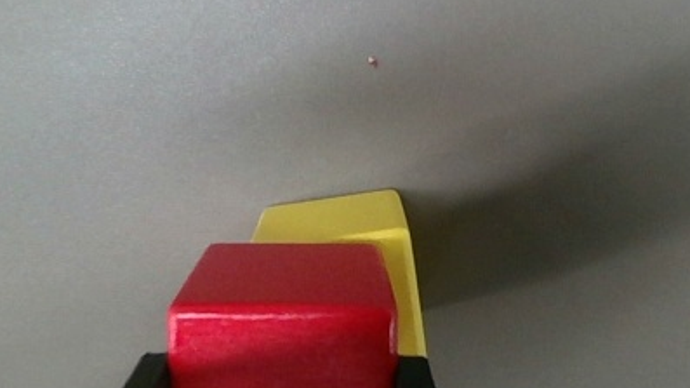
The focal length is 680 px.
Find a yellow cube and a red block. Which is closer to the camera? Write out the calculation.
Yellow cube: at (357, 227), depth ≈ 21.2 cm
Red block: at (282, 381), depth ≈ 14.9 cm
Compare the depths: 14.9 < 21.2
Closer: red block
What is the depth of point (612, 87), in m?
0.24
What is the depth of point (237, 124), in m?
0.24
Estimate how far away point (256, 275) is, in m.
0.17
